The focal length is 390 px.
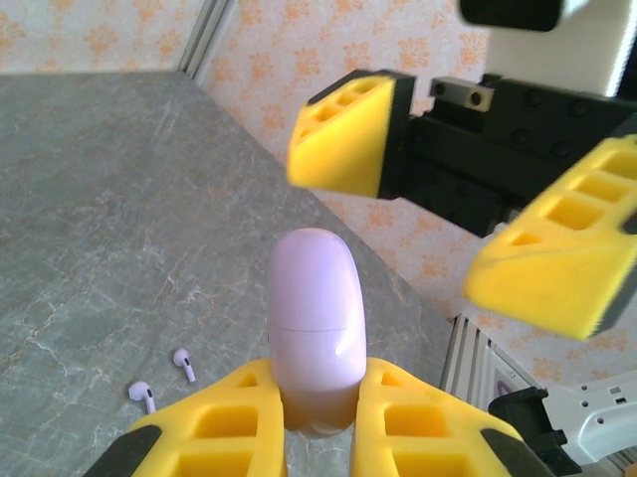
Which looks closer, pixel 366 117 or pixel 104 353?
pixel 366 117

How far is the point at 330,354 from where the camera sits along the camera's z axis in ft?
0.244

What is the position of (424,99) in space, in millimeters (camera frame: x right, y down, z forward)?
(182, -229, 640)

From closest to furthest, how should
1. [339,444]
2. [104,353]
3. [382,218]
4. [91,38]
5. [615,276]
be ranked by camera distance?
[615,276]
[104,353]
[339,444]
[91,38]
[382,218]

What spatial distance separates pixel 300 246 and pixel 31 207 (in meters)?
0.419

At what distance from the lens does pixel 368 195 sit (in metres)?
0.194

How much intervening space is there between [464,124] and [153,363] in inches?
12.95

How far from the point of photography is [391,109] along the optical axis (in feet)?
0.574

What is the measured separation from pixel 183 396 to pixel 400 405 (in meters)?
0.339

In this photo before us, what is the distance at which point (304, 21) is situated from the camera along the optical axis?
672mm

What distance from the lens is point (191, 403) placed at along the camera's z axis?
70 millimetres

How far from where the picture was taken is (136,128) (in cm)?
56.3

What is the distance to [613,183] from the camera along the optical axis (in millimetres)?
102

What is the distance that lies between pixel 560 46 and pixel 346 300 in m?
0.132

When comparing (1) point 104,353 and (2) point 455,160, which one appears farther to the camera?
(1) point 104,353

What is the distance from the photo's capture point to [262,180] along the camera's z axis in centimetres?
66.0

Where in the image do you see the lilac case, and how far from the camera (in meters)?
[317, 308], 0.076 meters

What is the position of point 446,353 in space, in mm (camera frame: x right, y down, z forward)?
(218, 187, 641)
